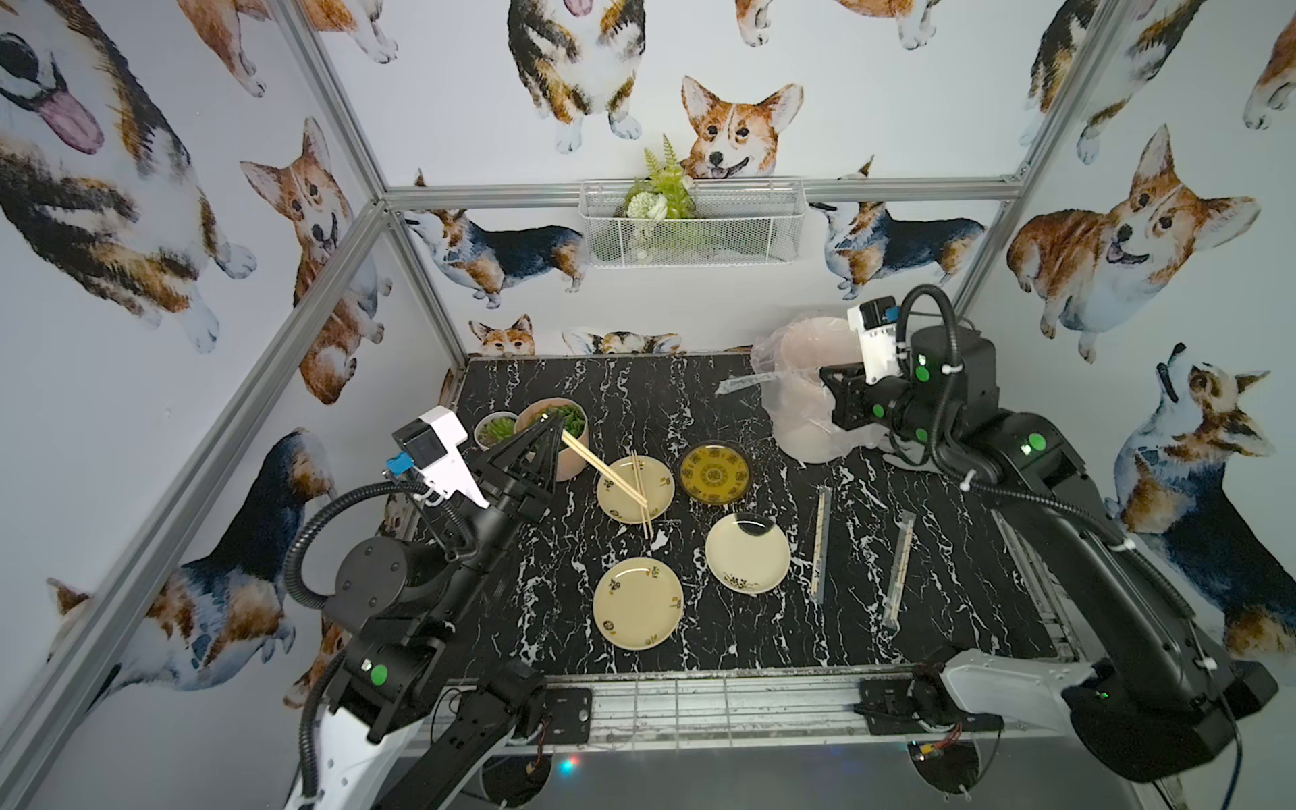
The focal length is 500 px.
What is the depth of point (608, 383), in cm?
119.2
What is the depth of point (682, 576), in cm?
89.3
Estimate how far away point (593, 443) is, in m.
1.083
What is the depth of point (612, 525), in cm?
96.0
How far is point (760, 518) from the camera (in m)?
0.954
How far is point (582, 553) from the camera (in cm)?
92.3
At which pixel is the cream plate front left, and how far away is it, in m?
(636, 599), 0.857 m
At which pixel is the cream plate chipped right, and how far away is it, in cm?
(763, 559), 89.7 cm
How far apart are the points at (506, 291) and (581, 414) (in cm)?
37.8
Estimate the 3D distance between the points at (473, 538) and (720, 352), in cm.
90.7
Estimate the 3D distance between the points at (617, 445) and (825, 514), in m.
0.443
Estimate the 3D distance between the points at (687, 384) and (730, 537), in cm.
40.0
